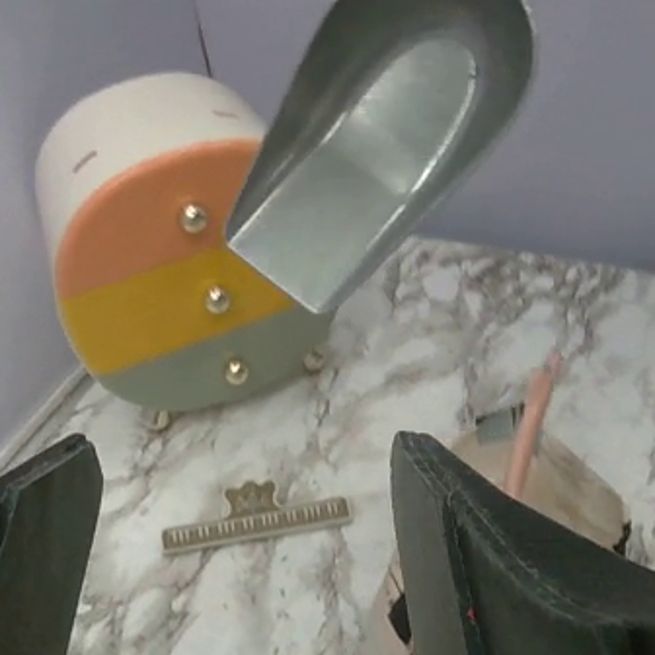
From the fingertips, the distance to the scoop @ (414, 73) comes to 19.9 cm.
